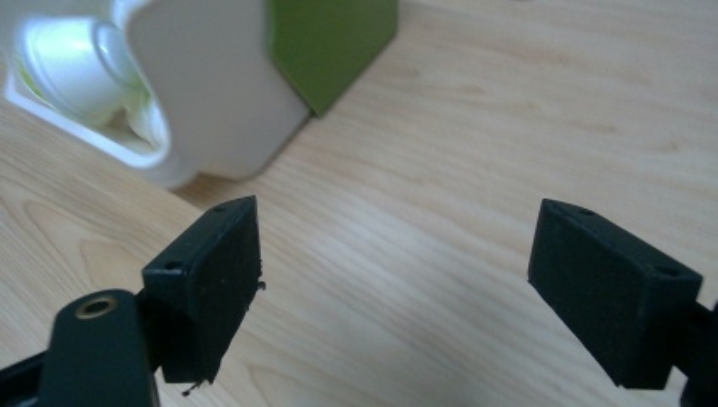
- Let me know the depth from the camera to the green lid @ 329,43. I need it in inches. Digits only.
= 9.0
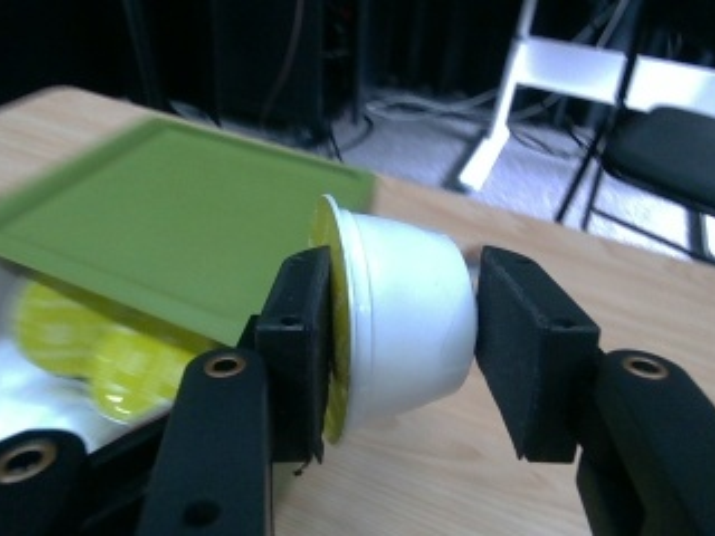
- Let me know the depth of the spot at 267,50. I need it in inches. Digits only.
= 55.4
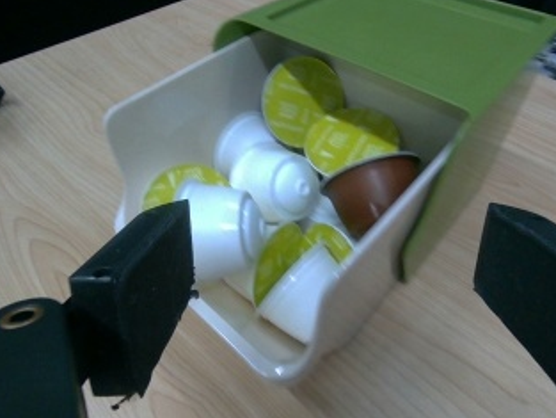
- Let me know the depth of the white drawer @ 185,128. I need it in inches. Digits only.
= 8.7
